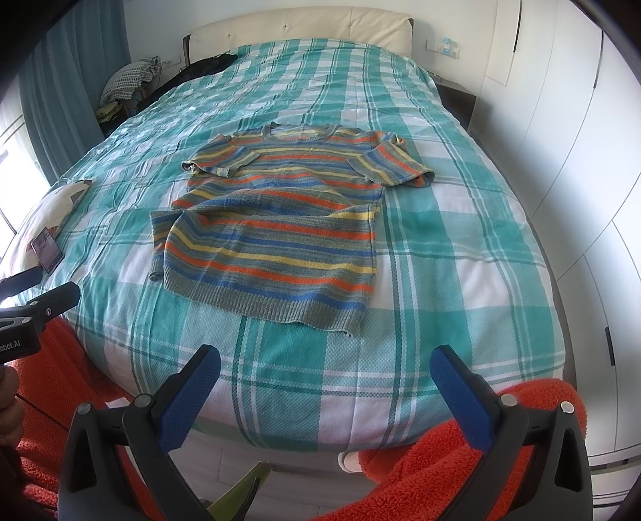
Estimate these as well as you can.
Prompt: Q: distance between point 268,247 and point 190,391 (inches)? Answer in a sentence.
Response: The distance from point 268,247 to point 190,391 is 10.0 in.

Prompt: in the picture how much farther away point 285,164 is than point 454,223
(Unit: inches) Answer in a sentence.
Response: Point 285,164 is farther from the camera than point 454,223 by 3.4 in.

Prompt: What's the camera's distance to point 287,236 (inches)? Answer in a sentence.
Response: From the lens, point 287,236 is about 12.7 in away.

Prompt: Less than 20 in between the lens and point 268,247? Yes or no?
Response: yes

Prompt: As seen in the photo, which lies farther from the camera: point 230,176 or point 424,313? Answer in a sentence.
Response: Ranking point 230,176 and point 424,313 by depth, the farther comes out as point 230,176.

